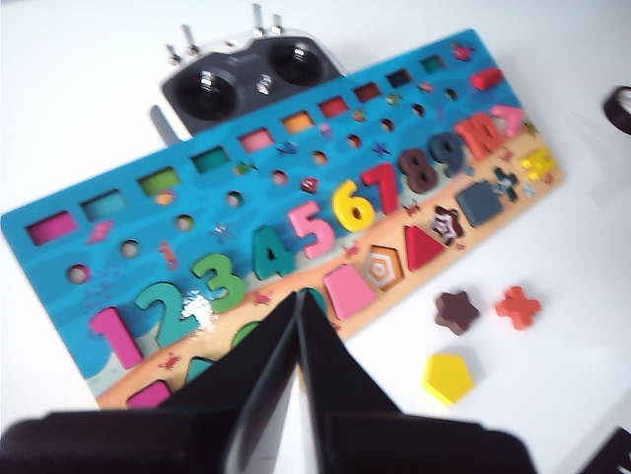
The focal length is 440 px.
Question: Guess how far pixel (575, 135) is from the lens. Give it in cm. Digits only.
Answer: 48.7

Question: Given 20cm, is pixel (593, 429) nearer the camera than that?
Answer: No

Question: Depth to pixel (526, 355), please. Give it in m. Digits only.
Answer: 0.358

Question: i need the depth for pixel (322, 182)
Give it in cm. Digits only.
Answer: 34.9

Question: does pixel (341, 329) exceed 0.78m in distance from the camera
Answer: No

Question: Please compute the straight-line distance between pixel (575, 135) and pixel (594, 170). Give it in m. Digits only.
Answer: 0.046

